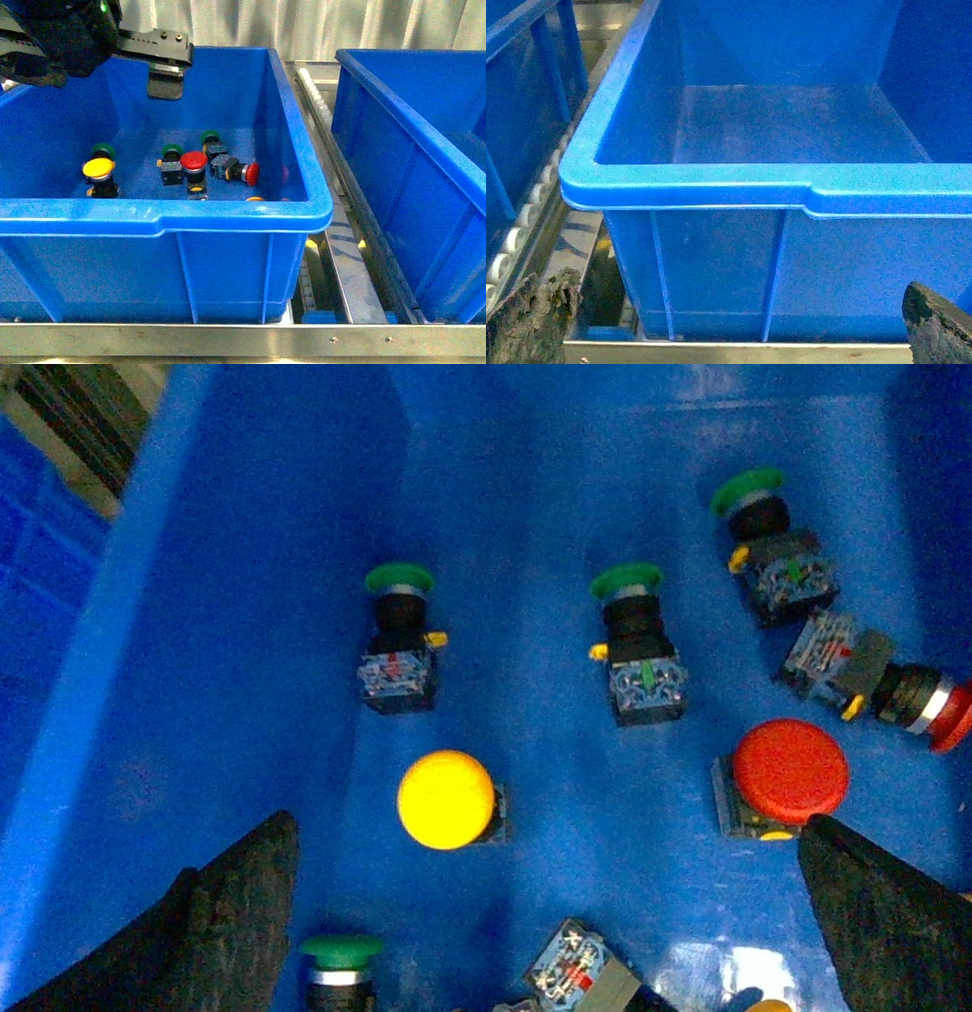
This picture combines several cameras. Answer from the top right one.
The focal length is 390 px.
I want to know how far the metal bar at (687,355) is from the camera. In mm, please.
265 millimetres
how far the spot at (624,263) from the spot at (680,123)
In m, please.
0.349 metres
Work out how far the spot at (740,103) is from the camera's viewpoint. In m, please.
0.601 metres
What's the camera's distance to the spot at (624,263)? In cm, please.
22.4 centimetres
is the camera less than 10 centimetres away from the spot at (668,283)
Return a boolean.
false
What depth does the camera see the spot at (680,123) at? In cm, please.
54.9 centimetres
